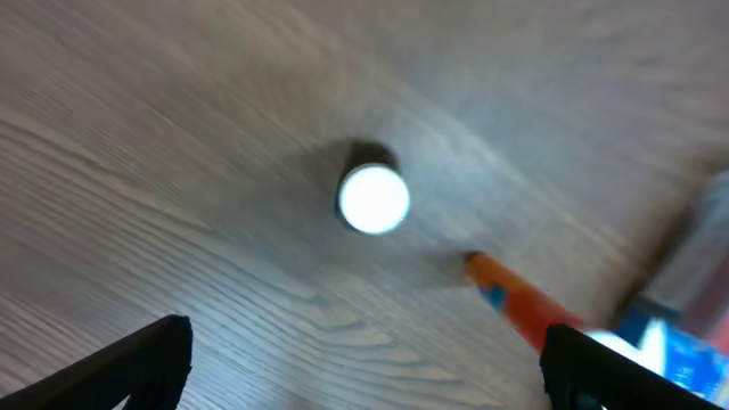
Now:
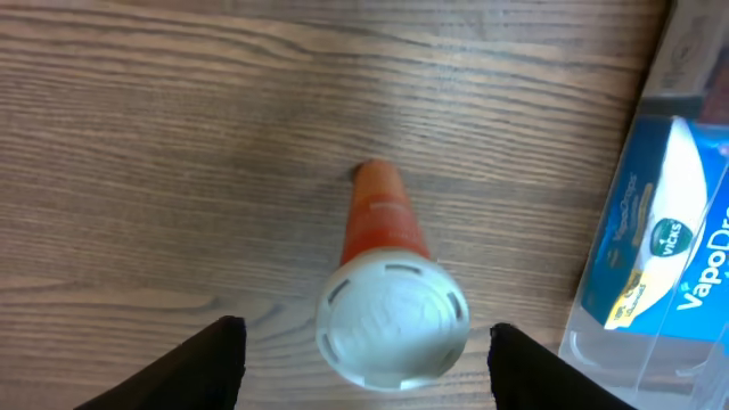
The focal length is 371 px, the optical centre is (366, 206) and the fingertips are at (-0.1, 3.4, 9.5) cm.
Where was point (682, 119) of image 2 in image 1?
[665, 321]
